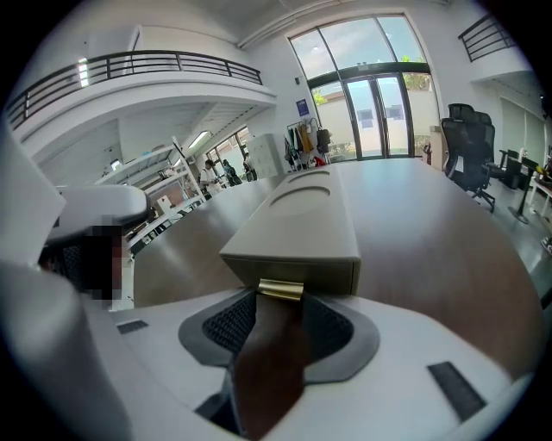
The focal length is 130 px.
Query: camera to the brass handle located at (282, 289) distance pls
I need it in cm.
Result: I'd say 9.1 centimetres.
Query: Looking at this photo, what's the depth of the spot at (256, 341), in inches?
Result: Roughly 4.0 inches from the viewpoint.
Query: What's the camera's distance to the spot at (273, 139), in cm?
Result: 391.0 centimetres from the camera.
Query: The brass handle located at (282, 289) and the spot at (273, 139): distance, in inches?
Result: roughly 186.8 inches
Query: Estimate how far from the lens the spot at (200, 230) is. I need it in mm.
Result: About 391 millimetres from the camera.
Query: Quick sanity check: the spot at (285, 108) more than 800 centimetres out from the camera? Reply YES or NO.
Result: NO
